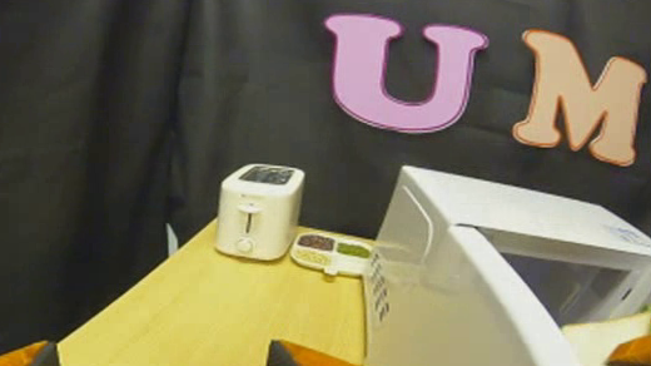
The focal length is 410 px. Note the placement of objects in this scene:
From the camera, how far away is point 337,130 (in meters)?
0.832

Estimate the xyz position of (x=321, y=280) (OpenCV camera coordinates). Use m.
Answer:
(-0.001, 0.178, 0.645)

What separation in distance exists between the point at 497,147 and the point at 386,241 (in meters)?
0.373

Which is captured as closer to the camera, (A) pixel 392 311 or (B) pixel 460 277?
(B) pixel 460 277

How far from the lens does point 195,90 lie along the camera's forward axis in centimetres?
80.2

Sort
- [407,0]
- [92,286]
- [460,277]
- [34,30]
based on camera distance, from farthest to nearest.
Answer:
[407,0], [92,286], [34,30], [460,277]

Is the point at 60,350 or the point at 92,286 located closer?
the point at 60,350

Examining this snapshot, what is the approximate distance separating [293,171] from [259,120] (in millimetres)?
151

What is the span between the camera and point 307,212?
0.870m

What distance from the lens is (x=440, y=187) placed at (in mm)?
498

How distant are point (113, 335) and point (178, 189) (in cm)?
51.8

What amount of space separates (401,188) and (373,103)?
0.287m

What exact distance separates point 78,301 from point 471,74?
2.959ft

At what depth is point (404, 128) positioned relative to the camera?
0.801 m

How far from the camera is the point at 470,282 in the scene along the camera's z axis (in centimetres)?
28.6

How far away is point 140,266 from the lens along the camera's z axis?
2.618ft

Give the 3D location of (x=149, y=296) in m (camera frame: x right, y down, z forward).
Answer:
(-0.225, 0.174, 0.472)

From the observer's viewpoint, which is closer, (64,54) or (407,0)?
(64,54)

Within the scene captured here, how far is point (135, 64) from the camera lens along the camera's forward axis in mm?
651

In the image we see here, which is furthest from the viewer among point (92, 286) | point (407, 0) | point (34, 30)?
point (407, 0)

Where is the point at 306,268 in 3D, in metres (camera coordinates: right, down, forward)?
(-0.028, 0.165, 0.675)

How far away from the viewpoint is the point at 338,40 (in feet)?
2.570

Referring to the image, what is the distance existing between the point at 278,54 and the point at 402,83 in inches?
10.44
